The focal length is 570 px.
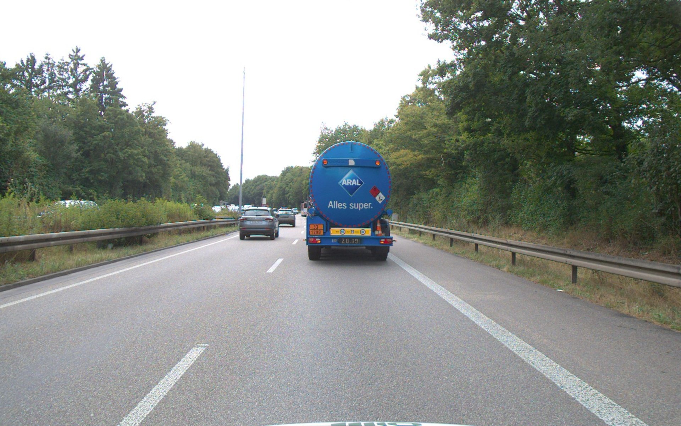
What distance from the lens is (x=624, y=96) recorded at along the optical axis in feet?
67.3

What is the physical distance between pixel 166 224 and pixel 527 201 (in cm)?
1637

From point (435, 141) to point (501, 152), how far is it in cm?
1179

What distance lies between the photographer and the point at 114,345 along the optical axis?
638cm

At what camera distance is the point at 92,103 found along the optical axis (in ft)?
215

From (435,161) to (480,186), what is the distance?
982 cm

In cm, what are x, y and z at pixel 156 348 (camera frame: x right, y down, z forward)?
(-207, 145, 627)

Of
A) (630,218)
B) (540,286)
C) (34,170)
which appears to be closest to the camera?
(540,286)

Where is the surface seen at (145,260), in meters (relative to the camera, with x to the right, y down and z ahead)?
(-5.92, 1.44, 16.92)

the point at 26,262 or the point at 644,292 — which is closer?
the point at 644,292

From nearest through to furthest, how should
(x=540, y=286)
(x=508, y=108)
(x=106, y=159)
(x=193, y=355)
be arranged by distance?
(x=193, y=355) → (x=540, y=286) → (x=508, y=108) → (x=106, y=159)

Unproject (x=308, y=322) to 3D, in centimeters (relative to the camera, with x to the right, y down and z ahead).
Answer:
(-51, 147, 780)

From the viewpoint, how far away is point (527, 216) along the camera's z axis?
25427 mm

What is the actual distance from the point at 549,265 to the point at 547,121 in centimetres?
746

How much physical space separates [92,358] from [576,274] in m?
10.8

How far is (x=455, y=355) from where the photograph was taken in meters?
6.13

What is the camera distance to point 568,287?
11.6m

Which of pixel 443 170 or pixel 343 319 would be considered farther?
pixel 443 170

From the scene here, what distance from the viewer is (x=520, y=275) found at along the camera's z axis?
1405 cm

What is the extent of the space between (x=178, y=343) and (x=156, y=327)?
1070mm

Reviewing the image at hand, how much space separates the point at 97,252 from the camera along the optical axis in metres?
16.7

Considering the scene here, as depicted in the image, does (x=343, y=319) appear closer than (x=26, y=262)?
Yes

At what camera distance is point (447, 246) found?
2388cm
